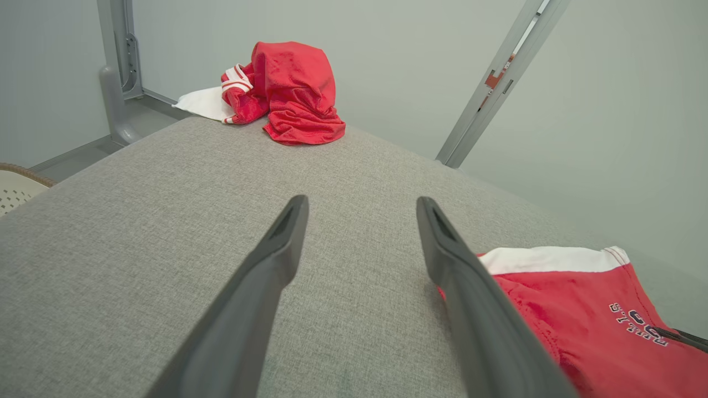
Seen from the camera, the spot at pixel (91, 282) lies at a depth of 6.6 in.
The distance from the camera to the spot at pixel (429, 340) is 8.1 in.
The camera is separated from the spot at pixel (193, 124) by 13.3 in.
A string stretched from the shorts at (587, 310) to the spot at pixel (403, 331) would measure 7.8 in.
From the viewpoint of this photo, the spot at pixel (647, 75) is 21.5 in away.
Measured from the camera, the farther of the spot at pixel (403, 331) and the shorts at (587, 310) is the shorts at (587, 310).
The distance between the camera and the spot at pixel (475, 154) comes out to 29.1 in.
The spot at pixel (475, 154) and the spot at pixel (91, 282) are 30.8 in apart.
